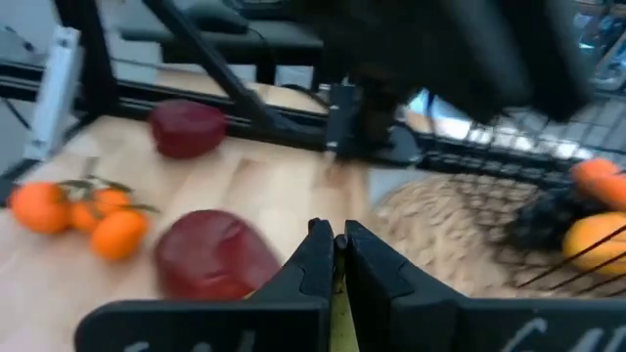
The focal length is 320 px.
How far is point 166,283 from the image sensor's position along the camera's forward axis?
0.19 m

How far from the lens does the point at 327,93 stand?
1.741ft

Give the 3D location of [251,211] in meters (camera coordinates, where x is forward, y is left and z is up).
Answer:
(0.326, 0.061, -0.035)

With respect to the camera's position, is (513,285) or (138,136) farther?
(138,136)

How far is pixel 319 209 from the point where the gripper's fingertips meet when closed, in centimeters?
23.3

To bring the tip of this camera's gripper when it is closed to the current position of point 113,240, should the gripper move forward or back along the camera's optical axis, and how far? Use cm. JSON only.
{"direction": "forward", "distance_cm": 13.2}

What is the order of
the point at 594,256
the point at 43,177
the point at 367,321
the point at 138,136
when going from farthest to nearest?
the point at 138,136 > the point at 43,177 > the point at 594,256 > the point at 367,321

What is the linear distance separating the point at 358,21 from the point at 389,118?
314mm

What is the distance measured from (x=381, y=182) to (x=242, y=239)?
0.22 m

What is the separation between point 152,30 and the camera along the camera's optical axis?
503 mm

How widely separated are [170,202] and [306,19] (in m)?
0.26

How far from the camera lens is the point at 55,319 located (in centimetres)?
22.0

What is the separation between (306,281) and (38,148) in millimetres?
406

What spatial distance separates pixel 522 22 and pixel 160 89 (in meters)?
0.46

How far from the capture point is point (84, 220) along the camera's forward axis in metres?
0.26

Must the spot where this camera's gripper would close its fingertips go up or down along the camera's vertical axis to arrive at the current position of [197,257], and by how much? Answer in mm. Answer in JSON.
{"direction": "down", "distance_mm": 30}

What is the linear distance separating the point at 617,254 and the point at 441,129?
25.6cm

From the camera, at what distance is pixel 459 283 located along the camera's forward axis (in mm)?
280

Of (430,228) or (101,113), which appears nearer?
(430,228)

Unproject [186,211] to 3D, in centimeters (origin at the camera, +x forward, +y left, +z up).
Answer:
(31.3, 12.3, -3.3)

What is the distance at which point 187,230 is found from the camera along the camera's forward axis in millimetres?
207

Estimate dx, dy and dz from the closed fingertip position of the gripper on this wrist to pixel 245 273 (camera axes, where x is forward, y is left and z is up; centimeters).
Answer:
(8.9, 5.2, -4.1)

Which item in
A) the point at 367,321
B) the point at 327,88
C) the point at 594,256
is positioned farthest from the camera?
the point at 327,88

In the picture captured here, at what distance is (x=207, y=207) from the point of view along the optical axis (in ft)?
1.05

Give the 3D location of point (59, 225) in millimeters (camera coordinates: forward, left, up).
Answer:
(261, 209, -39)

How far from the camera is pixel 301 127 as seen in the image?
42.4cm
